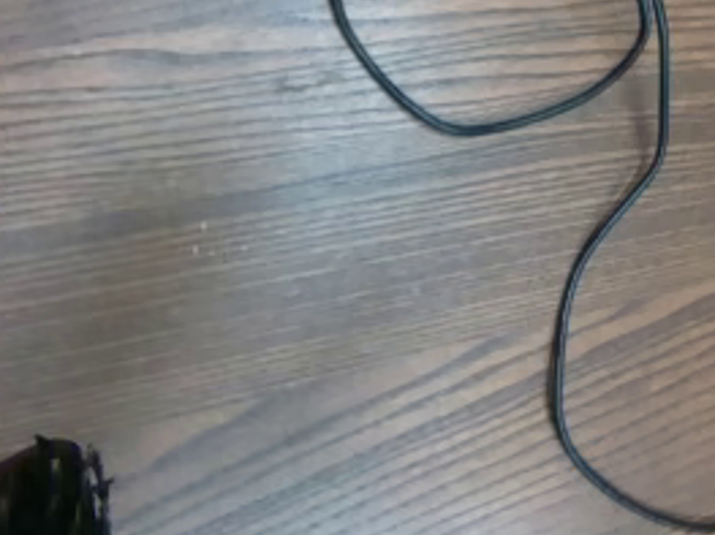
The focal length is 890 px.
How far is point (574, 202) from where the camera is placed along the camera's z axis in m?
0.421

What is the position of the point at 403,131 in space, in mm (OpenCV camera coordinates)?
(22, -63, 408)

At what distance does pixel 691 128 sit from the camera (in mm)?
425

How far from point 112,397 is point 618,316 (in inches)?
9.18

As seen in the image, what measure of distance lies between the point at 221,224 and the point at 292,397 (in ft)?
0.275

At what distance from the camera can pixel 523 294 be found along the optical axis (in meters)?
0.423

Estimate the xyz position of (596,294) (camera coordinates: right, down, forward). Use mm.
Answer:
(118, 14, 428)

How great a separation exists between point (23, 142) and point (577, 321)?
0.258 metres

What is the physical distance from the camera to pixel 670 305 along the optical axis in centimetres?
43.3

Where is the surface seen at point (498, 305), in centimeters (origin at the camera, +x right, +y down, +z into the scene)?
(6.8, 1.8, 42.2)

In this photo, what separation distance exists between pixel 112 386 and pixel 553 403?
0.198m

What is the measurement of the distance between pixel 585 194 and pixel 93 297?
0.225 meters

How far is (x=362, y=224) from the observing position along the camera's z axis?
1.346 feet

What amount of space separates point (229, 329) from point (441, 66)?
0.152m

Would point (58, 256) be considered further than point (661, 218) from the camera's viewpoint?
No

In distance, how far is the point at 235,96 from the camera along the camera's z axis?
397mm

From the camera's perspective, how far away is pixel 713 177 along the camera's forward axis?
42.9cm

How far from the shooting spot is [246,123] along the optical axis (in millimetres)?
399

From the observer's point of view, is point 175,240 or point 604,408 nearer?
point 175,240

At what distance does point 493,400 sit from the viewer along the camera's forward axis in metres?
0.427
